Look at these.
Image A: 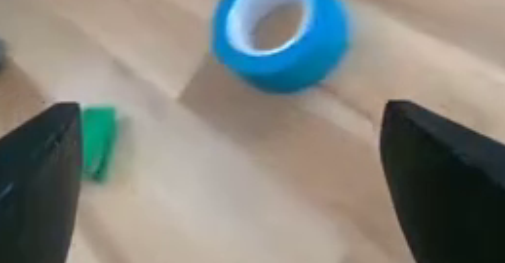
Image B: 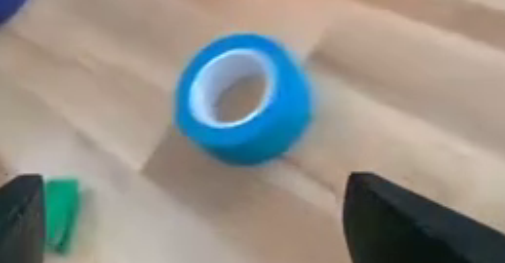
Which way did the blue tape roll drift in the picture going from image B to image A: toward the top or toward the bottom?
Toward the top.
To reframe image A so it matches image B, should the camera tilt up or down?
Up.
